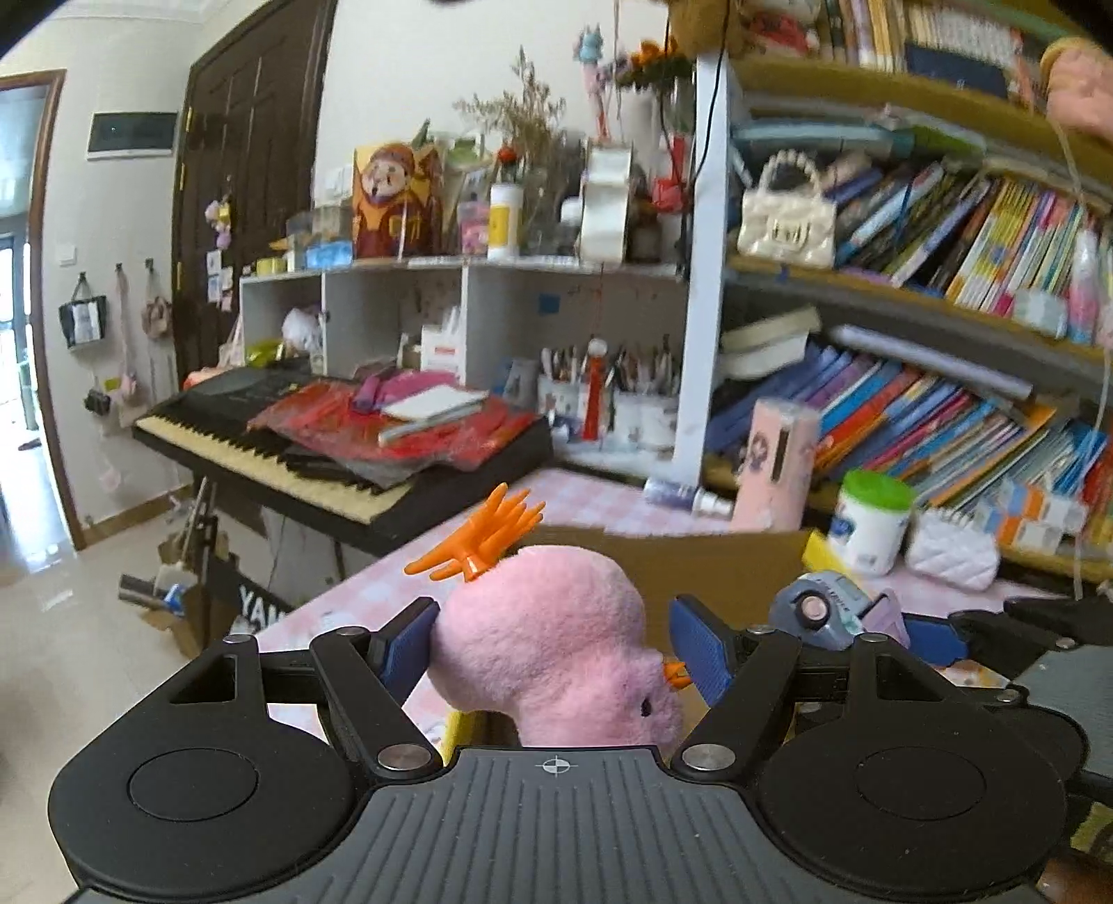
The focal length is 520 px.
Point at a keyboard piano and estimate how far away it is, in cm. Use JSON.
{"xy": [199, 428], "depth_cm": 85.8}
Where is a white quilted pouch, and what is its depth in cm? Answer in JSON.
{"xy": [956, 553], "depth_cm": 48.8}
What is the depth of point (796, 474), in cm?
55.7
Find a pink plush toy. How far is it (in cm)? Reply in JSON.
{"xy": [539, 638], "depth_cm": 11.7}
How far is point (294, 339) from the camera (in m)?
1.207
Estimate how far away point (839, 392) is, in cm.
65.5
